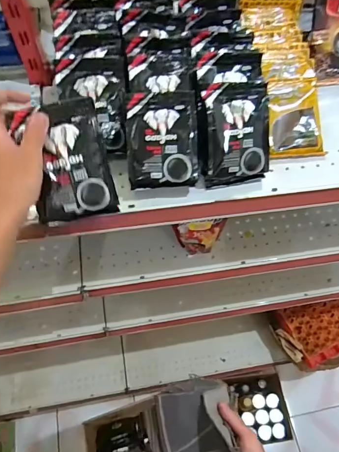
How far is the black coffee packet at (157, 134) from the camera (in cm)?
47.3
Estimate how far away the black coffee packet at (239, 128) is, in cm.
48.7
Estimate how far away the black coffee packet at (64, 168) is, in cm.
39.3
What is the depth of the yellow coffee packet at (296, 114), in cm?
54.3
